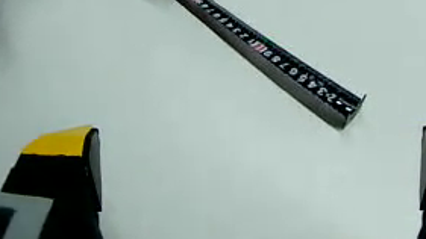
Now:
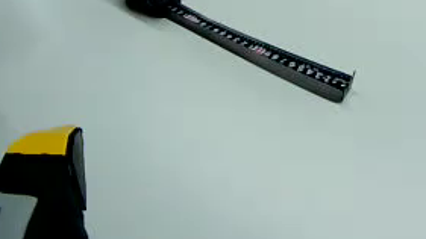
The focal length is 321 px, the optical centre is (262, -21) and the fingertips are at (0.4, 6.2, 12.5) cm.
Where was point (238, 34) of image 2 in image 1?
[240, 23]
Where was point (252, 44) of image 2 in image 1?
[253, 39]
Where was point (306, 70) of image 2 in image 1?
[309, 82]
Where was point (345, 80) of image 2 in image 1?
[351, 104]
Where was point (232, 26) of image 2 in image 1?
[235, 13]
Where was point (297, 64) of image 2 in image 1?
[300, 72]
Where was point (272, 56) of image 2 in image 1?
[272, 58]
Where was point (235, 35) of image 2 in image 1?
[236, 24]
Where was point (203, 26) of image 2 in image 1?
[205, 8]
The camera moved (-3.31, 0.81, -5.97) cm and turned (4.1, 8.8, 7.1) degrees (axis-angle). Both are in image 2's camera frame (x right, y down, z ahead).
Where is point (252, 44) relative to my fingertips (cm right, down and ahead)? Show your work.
Same point in image 1: (253, 39)
Lens distortion: small
Without the rotation = (253, 39) rotated by (-4.1, -8.8, -7.1) degrees = (212, 68)
Shift in x = 212 - 252 = -40 px
Pixels from centre = 212 - 262 = -50 px
Depth = (focal length · move right - pixels from centre · move ahead) / shift = (321 · (-3.31) - (-50) · (-5.97)) / (-40) = (-1062.51 - 298.5) / (-40) = -1361.01 / (-40) = 34.0 cm
Right of the camera = (x - centre x) · depth / focal length = (252 - 262) · 34.0 / 321 = -1.1 cm
Down from the camera = (y - centre y) · depth / focal length = (44 - (-21)) · 34.0 / 321 = 6.9 cm
Offset = (right, down, depth) - fingertips = (-1.1, 6.9, 34.0) - (0.4, 6.2, 12.5) = (-1.5, 0.7, 21.5) cm
Between the fingers? no
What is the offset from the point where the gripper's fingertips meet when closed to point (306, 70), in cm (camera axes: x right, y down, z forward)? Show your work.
Same point in image 1: (309, 82)
Lens distortion: small
Without the rotation = (309, 82) rotated by (-4.1, -8.8, -7.1) degrees = (274, 103)
Shift in y = 103 - 70 = 33 px
Pixels from centre = 103 - (-21) = 124 px
Depth = (focal length · move down - pixels from centre · move ahead) / shift = (321 · 0.81 - 124 · (-5.97)) / 33 = (260.01 - (-740.28)) / 33 = 1000.29 / 33 = 30.3 cm
Right of the camera ≈ 4.4 cm
Down from the camera ≈ 8.9 cm
Offset = (right, down, depth) - fingertips = (4.4, 8.9, 30.3) - (0.4, 6.2, 12.5) = (4.0, 2.7, 17.8) cm
Between the fingers? no
